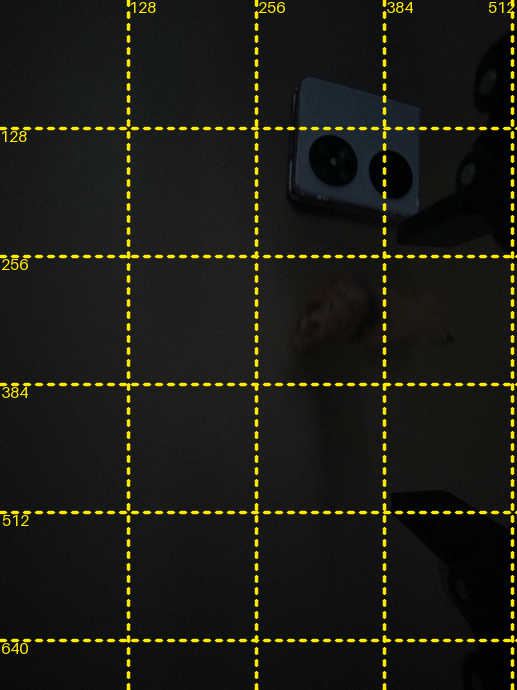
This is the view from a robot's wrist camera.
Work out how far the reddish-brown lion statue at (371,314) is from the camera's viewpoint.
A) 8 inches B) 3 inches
A
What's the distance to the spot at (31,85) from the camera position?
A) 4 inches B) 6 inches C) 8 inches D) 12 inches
C
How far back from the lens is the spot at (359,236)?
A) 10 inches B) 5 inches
A
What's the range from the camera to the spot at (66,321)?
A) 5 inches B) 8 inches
B
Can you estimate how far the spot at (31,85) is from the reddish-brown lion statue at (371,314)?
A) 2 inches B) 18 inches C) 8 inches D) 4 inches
C
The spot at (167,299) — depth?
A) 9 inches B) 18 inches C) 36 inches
A
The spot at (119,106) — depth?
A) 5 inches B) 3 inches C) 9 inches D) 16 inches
C
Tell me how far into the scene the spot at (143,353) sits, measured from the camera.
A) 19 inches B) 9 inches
B
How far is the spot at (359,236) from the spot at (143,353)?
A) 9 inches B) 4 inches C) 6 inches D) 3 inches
C
